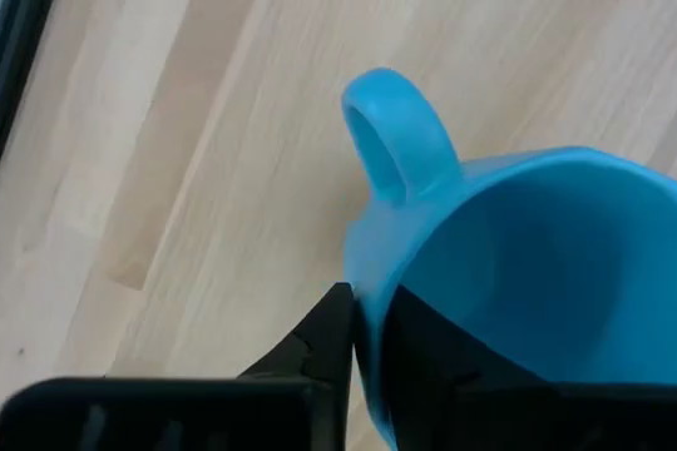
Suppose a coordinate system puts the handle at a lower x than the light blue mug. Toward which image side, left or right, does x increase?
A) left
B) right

B)

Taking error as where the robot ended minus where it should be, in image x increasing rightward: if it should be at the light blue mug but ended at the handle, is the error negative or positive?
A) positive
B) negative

B)

